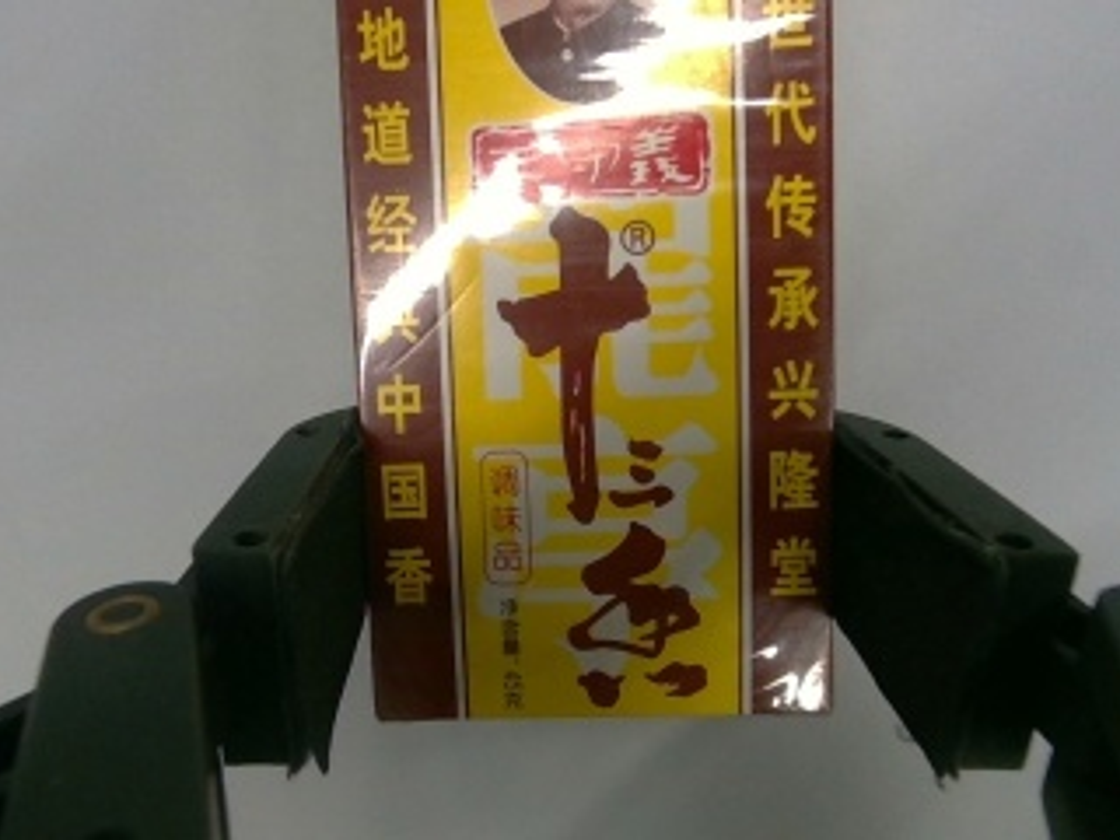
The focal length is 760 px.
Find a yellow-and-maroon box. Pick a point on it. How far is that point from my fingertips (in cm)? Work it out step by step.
Where the fingertips would meet: pixel (576, 470), depth ≈ 11.4 cm
Yellow-and-maroon box: pixel (589, 204), depth ≈ 8.3 cm
Ahead = object depth - fingertip depth = 8.3 - 11.4 = -3.1 cm
Right of the fingertips ≈ -0.1 cm
Down from the fingertips ≈ -3.1 cm
Distance = sqrt(ahead^2 + right^2 + down^2) = sqrt((-3.1)^2 + (-0.1)^2 + (-3.1)^2) = 4.4 cm
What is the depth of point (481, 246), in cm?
8.4
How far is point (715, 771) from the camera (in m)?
0.122
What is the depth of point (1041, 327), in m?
0.112
